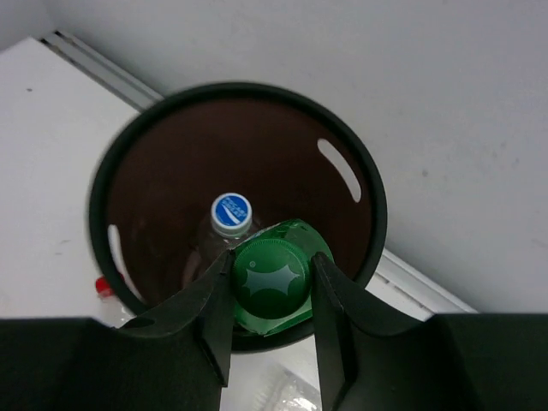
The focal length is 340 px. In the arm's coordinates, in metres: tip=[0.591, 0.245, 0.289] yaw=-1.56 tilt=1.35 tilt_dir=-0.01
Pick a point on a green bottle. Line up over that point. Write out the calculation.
Green bottle: at (271, 278)
Going straight down, the gripper lands at: (273, 258)
Gap right in the picture ≈ -0.003 m
Gap up in the picture ≈ -0.015 m
Picture right, in the arm's axes = (cos(yaw), sin(yaw)) = (cos(-1.56), sin(-1.56)) = (0.011, -1.000)
Picture up, in the arm's axes = (-sin(yaw), cos(yaw)) = (1.000, 0.011)
Move = gap right * picture right + gap up * picture up = -0.003 * (0.011, -1.000) + (-0.015) * (1.000, 0.011) = (-0.015, 0.003) m
Goal = tip + move = (0.591, 0.245) + (-0.015, 0.003) = (0.576, 0.248) m
Distance to move = sqrt((-0.015)^2 + 0.003^2) = 0.015 m
Already lined up (within 0.02 m)? 0.015 < 0.02, so yes
